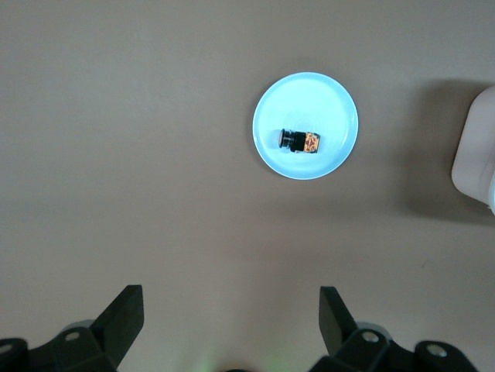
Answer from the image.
(1) In this image, is the light blue plate located at (306, 101) narrower than 10 centimeters?
Solution: no
